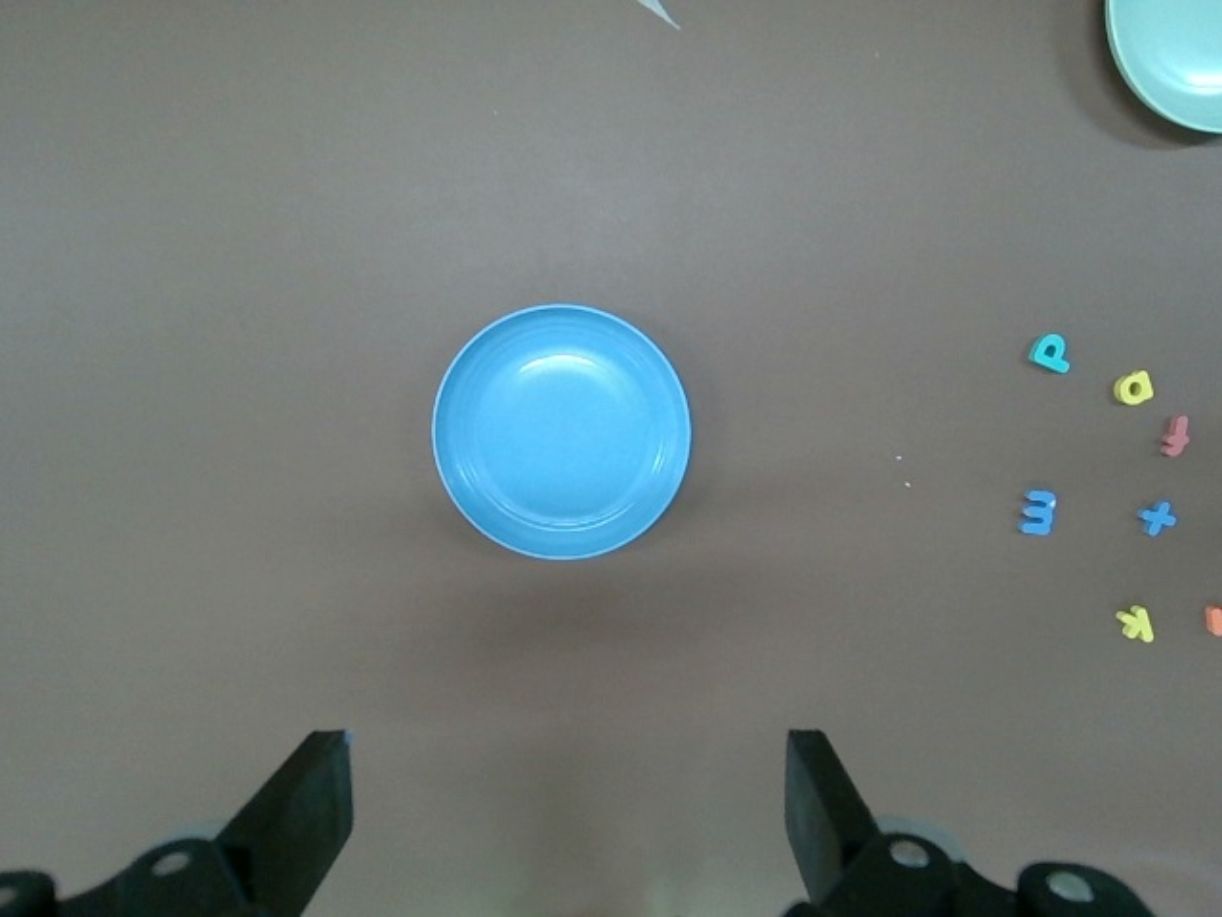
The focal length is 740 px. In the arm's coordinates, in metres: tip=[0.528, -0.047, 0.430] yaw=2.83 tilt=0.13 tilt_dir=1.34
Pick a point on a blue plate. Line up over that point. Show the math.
Blue plate: at (562, 425)
Going straight down, the gripper lands at: (597, 428)
Error right in the image ≈ -0.027 m
Error up in the image ≈ 0.003 m
Image right, in the arm's axes = (cos(yaw), sin(yaw)) = (cos(2.83), sin(2.83)) = (-0.952, 0.307)
Image up, in the arm's axes = (-sin(yaw), cos(yaw)) = (-0.307, -0.952)
Move = error right × image right + error up × image up = -0.027 × (-0.952, 0.307) + 0.003 × (-0.307, -0.952) = (0.025, -0.011) m
New position = tip + move = (0.528, -0.047) + (0.025, -0.011) = (0.553, -0.058) m
Length of the move = √(0.025² + (-0.011)²) = 0.027 m
Lined up before moving (within 0.02 m)? 0.027 ≥ 0.02, so no
